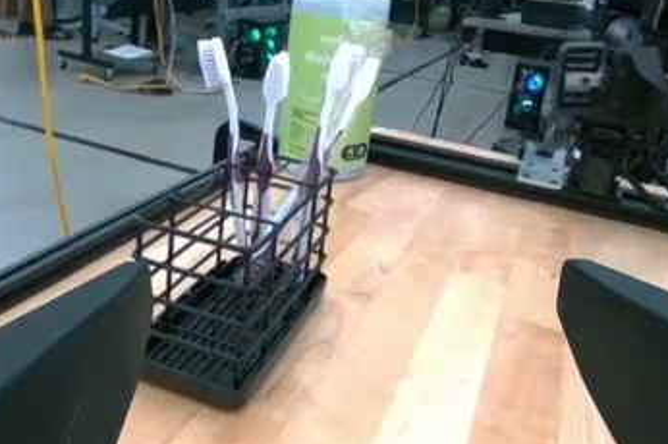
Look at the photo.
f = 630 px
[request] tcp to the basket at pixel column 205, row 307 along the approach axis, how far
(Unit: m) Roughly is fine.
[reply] Close to 0.27 m.
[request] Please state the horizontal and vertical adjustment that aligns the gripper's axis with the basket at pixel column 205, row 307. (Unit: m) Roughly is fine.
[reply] Go 0.07 m left and 0.18 m down.
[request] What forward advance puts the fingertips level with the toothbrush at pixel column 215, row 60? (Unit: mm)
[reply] Something like 284 mm.
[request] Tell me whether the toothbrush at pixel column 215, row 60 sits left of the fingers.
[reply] Yes
